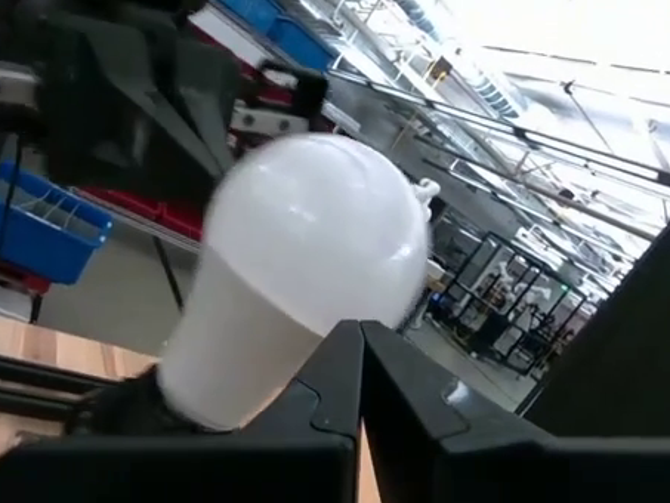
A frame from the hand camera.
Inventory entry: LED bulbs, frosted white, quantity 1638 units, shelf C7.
How far away does pixel x=185, y=250 sit from the point where this was shot? Give it in m.
=> 3.787
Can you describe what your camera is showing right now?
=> A white light bulb is held up close in front of dark gripper fingers, with a wooden table, blue bins and an industrial workspace under a bright ceiling behind it.
If I'm looking through this camera, how far away is pixel x=98, y=323? Give it in m.
=> 2.292
Please determine whether the bulb seen at x=298, y=277 is closer to the camera than pixel x=139, y=25.
=> yes
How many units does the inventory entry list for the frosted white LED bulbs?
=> The entry lists 1638 units.
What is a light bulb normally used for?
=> It is used to give light when fitted into a powered lamp or fixture.
Compute the depth of pixel x=185, y=271 in camera coordinates. Give it in m.
=> 3.496
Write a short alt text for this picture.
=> Close-up of a white bulb by a robot's black gripper in a bright workshop.
